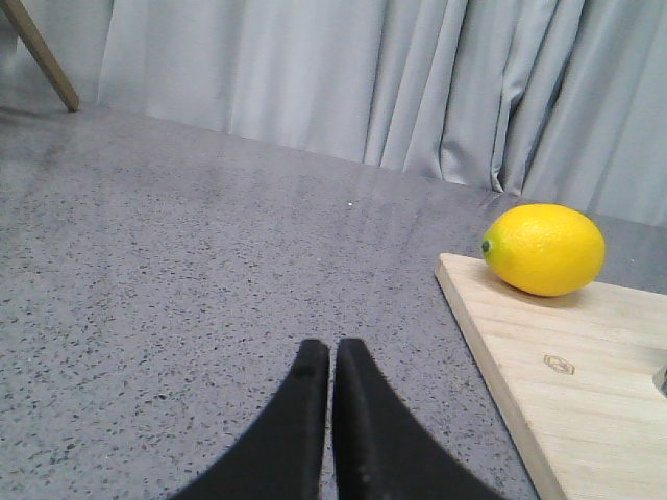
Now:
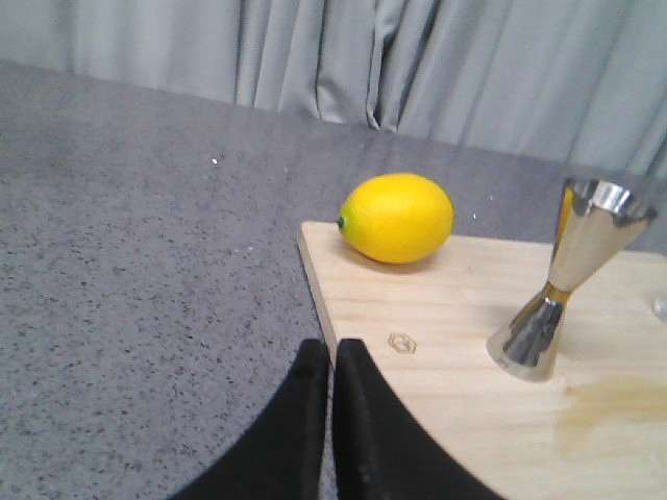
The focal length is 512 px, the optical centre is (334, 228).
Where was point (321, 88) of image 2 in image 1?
[445, 150]
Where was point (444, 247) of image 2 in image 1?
[590, 290]
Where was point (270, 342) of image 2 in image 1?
[418, 350]
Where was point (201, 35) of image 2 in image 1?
[340, 102]
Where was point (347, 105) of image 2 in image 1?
[471, 167]
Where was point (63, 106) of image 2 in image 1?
[222, 155]
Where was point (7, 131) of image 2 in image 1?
[180, 169]
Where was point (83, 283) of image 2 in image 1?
[249, 281]
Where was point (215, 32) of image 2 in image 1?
[352, 99]
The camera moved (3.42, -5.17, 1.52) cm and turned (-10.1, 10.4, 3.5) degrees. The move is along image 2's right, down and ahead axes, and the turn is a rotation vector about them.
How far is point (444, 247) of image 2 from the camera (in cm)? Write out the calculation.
In image 1: (590, 290)
Lens distortion: small
Without the rotation = (590, 290) rotated by (10.1, -10.4, -3.5) degrees = (482, 186)
Disparity in y = 186 - 247 = -61 px
Pixels from centre = 186 - 228 = -42 px
Depth = (focal length * move down - pixels from centre * move ahead) / disparity = (512 * (-5.17) - (-42) * 1.52) / (-61) = (-2647.04 - (-63.84)) / (-61) = -2583.2 / (-61) = 42.3 cm
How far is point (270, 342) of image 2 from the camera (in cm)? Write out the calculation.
In image 1: (418, 350)
Lens distortion: small
Without the rotation = (418, 350) rotated by (10.1, -10.4, -3.5) degrees = (328, 254)
Disparity in y = 254 - 342 = -88 px
Pixels from centre = 254 - 228 = 26 px
Depth = (focal length * move down - pixels from centre * move ahead) / disparity = (512 * (-5.17) - 26 * 1.52) / (-88) = (-2647.04 - 39.52) / (-88) = -2686.56 / (-88) = 30.5 cm
